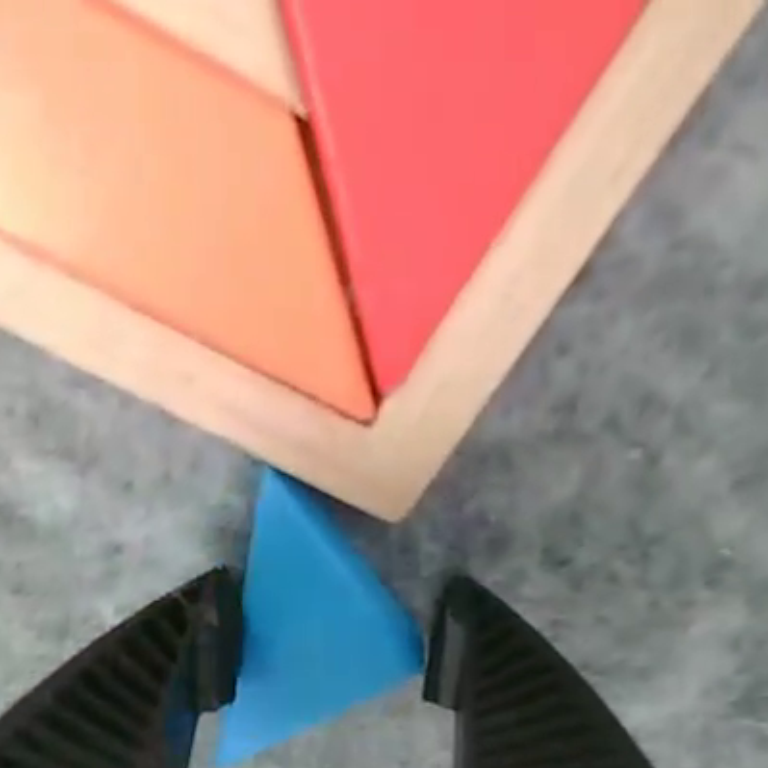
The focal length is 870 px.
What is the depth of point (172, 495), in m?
0.114
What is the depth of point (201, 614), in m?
0.108
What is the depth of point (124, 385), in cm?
9.8
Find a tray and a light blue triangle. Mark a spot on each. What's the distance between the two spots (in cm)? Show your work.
Tray: pixel (156, 368), depth ≈ 9.7 cm
Light blue triangle: pixel (318, 645), depth ≈ 10.9 cm
Gap across the image ≈ 3.8 cm
Depth gap = 10.9 − 9.7 = 1.2 cm
Straight-line distance = √(gap across the image² + depth gap²) = √(3.8² + 1.2²) = 4.0 cm
